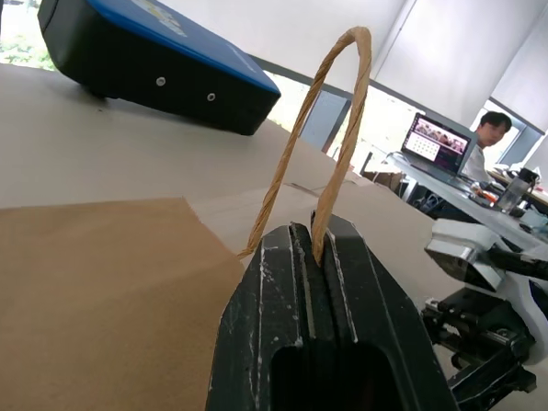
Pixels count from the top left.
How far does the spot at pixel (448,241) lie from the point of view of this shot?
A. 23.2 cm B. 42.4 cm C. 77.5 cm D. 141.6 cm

A.

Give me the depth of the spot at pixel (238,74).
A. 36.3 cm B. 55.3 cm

B.

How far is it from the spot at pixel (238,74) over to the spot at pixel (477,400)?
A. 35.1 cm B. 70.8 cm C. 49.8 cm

C.

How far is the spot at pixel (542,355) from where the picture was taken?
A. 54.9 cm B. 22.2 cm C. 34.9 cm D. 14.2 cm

B.

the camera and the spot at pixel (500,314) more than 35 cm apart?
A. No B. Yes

A.

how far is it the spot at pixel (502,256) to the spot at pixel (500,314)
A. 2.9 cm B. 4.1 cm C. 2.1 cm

B.

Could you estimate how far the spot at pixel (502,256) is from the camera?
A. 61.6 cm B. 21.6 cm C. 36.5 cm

B.

